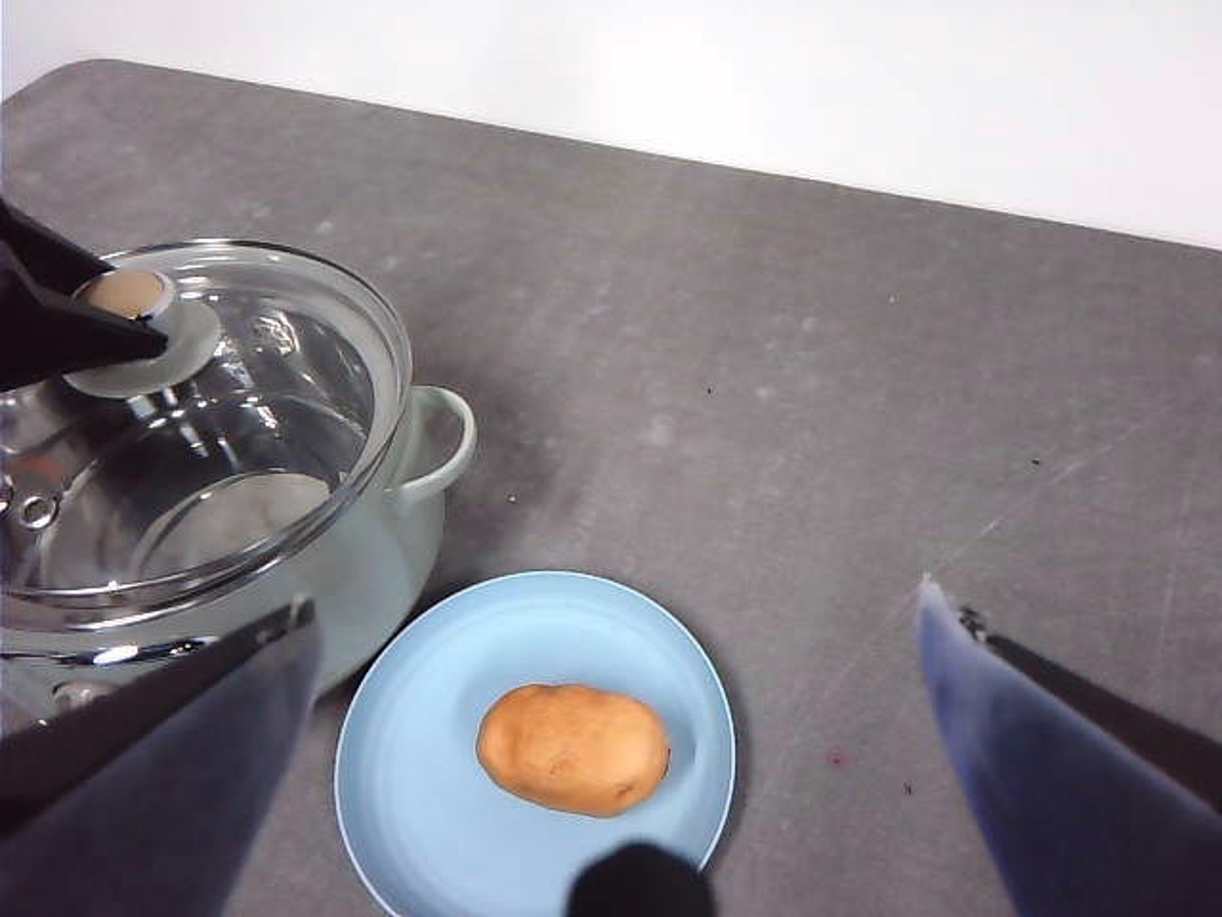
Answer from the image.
**Question:** In the camera's frame, with x right, y down, z forward, what is the (x, y, z) position of the potato in centimeters?
**Answer:** (-2.6, 13.7, 40.4)

